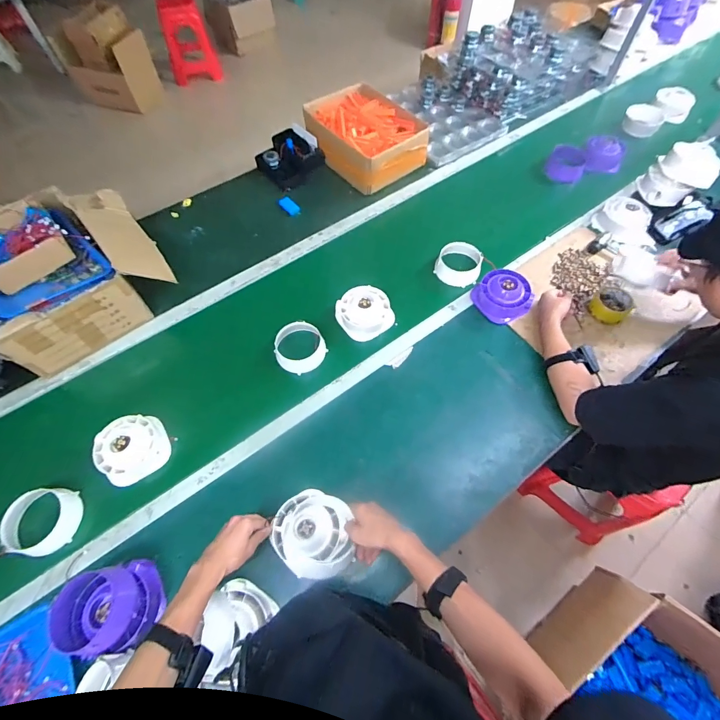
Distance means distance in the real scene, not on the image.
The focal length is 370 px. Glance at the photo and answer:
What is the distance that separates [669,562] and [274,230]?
1.80 meters

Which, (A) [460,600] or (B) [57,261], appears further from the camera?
(B) [57,261]

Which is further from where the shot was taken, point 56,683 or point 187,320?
point 187,320

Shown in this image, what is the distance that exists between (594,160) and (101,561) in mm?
1693

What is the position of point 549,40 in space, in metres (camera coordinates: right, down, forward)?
(0.684, -1.157, 1.333)

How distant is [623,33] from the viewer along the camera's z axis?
1.35 meters

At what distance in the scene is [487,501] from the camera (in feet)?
2.62

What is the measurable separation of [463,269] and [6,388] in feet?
3.89

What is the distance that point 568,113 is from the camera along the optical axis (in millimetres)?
1363

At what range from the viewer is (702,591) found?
48.86 inches

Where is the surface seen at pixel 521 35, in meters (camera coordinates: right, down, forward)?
(0.591, -1.183, 1.346)

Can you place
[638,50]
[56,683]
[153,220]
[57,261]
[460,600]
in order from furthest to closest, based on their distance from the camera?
[638,50] → [153,220] → [57,261] → [56,683] → [460,600]

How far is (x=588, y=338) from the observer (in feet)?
3.04

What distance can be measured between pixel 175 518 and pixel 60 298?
1.888 feet

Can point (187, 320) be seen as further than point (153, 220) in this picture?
No

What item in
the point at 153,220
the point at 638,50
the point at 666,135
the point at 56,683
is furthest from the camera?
the point at 638,50

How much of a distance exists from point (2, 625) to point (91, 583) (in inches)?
7.44

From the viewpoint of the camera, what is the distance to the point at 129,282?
0.89 meters

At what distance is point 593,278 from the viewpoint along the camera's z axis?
1007 millimetres

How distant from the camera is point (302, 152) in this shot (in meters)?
1.23

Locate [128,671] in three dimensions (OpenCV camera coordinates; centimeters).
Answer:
(-26.8, 36.1, 42.7)

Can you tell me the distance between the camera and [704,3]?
1.49 m

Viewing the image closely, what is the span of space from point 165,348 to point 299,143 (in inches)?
31.31
